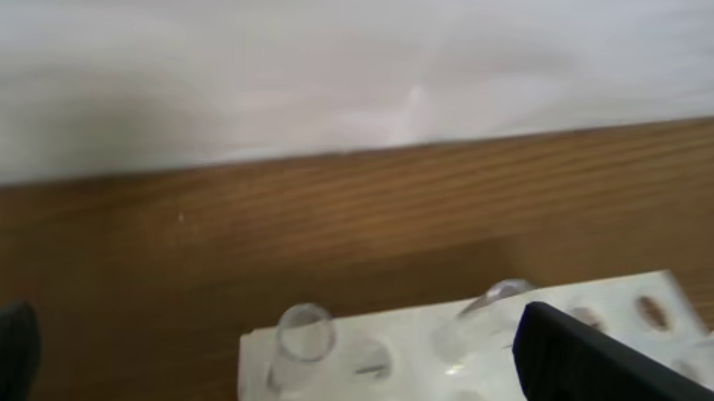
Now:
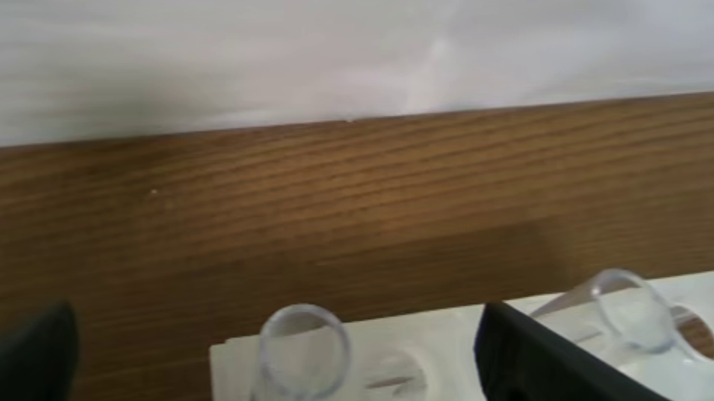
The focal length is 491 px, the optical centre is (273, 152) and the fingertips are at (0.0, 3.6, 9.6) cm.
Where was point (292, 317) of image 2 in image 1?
[295, 314]
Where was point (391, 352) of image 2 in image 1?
[370, 341]
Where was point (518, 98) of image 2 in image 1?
[486, 131]
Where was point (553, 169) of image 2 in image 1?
[515, 193]
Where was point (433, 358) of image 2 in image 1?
[397, 344]
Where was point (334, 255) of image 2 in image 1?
[330, 269]
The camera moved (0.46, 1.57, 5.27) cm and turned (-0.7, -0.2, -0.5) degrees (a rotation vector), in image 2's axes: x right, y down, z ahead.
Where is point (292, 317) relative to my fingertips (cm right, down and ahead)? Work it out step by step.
Same point in image 1: (295, 314)
Lens distortion: small
Corrected for the turn = (295, 314) rotated by (0.7, 0.2, 0.5) degrees = (295, 308)
Disparity in y = 308 - 317 = -9 px, too small to triangulate
Depth by eye ≈ 13.4 cm
Right of the camera = (x - centre x) × depth / focal length = (292 - 273) × 13.4 / 491 = 0.5 cm
Down from the camera = (y - centre y) × depth / focal length = (317 - 152) × 13.4 / 491 = 4.5 cm
From the fingertips = (right, down, depth) - fingertips = (0.5, 4.5, 13.4) - (0.0, 3.6, 9.6) = (0.5, 0.9, 3.8) cm
Between the fingers? no
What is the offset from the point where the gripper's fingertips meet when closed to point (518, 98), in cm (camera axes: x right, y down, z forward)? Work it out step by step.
Same point in image 1: (486, 131)
Lens distortion: small
Corrected for the turn = (486, 131) rotated by (0.7, 0.2, 0.5) degrees = (488, 127)
Disparity in x = 488 - 518 = -30 px
Pixels from centre = 488 - 273 = 215 px
Depth = (focal length × move right - pixels from centre × move ahead) / disparity = (491 × 0.46 - 215 × 5.27) / (-30) = (225.86 - 1133.05) / (-30) = -907.19 / (-30) = 30.2 cm
Right of the camera ≈ 15.3 cm
Down from the camera ≈ -3.3 cm
From the fingertips = (right, down, depth) - fingertips = (15.3, -3.3, 30.2) - (0.0, 3.6, 9.6) = (15.3, -6.9, 20.6) cm
Between the fingers? no
